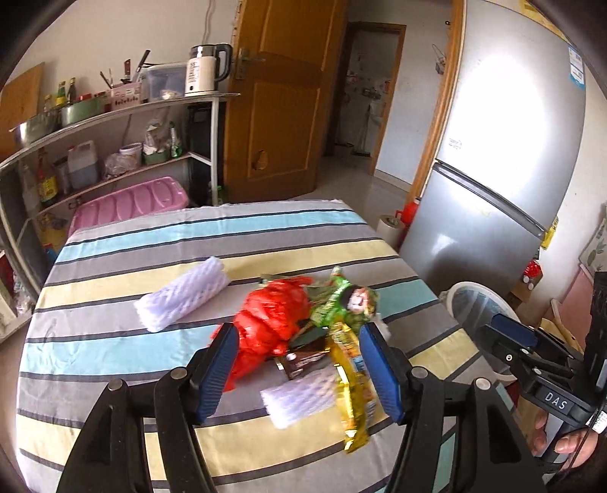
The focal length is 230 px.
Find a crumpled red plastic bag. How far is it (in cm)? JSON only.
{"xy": [273, 319], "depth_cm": 17.2}
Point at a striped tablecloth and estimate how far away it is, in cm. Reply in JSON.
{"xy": [114, 341], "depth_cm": 17.7}
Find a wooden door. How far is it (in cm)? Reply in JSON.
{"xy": [281, 95], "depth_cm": 104.6}
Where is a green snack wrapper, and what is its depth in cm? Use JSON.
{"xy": [338, 303], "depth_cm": 21.6}
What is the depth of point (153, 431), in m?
0.126
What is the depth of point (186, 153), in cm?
105.1
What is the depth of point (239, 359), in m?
0.167
